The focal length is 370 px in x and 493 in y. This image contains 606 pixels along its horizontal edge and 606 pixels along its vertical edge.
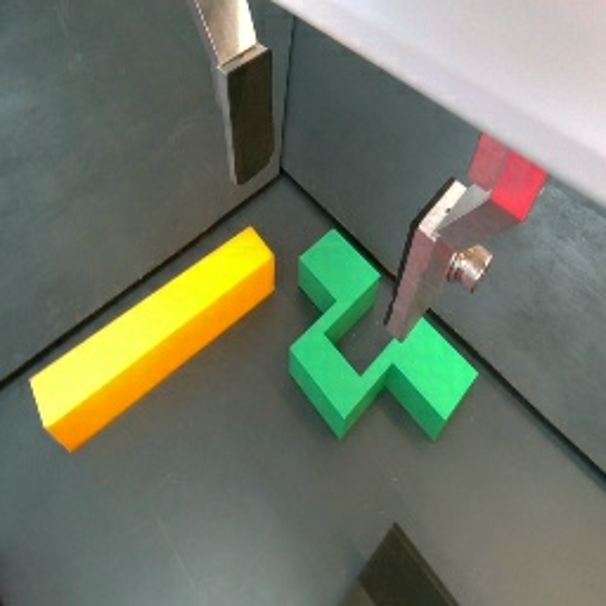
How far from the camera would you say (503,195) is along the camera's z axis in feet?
0.30

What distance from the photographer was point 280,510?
0.27 metres

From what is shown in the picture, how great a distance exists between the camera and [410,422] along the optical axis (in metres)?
0.30

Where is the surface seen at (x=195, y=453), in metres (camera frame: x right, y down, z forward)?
(-0.077, 0.085, 0.285)

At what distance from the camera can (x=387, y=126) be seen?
36.3 centimetres

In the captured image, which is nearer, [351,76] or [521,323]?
[521,323]

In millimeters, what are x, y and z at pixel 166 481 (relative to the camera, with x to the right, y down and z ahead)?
(-96, 98, 274)

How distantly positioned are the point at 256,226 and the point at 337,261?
10.8cm

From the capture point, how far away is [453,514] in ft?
0.87

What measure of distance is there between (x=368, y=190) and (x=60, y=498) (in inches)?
13.04

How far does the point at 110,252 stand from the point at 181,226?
0.226 ft

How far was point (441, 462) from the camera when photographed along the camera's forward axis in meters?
0.28

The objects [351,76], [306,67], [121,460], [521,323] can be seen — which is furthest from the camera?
[306,67]

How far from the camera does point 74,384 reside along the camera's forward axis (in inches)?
10.62

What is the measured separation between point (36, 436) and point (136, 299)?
0.12 m

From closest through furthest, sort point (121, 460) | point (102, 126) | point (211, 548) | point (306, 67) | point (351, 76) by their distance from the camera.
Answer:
1. point (211, 548)
2. point (121, 460)
3. point (102, 126)
4. point (351, 76)
5. point (306, 67)

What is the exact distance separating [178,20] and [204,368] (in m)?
0.26

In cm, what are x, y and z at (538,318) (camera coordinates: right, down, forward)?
(19.6, 0.8, 29.7)

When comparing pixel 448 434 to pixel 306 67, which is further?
pixel 306 67

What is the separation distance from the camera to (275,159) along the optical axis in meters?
0.42

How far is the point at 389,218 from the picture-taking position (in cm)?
36.5

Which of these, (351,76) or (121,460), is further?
(351,76)

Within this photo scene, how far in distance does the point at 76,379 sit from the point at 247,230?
167 millimetres
